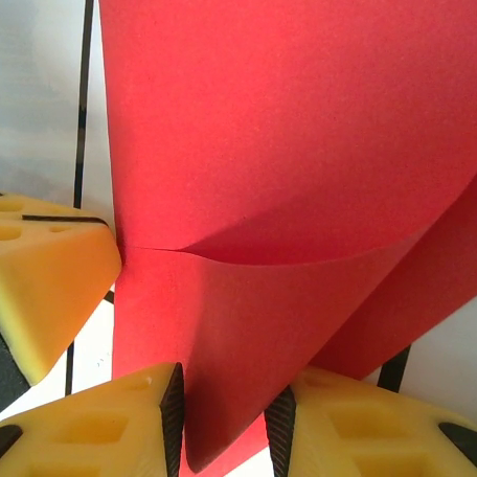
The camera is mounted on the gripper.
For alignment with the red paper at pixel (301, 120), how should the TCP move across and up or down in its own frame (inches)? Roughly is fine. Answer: right by 1, up by 2
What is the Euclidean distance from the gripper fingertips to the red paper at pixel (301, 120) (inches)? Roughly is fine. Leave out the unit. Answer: 2
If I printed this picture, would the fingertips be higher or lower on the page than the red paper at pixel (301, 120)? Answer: lower
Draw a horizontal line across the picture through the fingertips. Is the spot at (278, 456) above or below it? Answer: below
